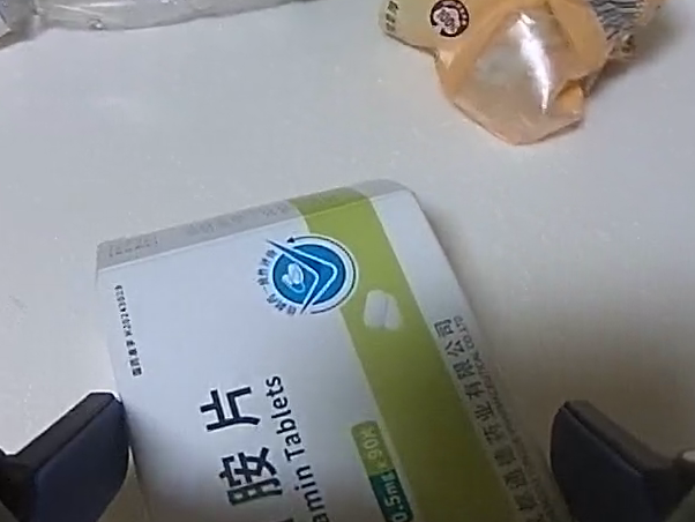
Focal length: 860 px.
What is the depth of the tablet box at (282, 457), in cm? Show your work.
Physical size ≈ 6.6 cm
Opposite edges: (142, 491), (507, 404)
Apparent size = sqrt((507 - 142)^2 + (491 - 404)^2) = 375 px
Depth = focal length * physical size / apparent size = 860 * 6.6 / 375 = 15.1 cm
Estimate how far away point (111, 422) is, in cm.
14.0
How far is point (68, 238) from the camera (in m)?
0.221
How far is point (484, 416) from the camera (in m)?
0.147
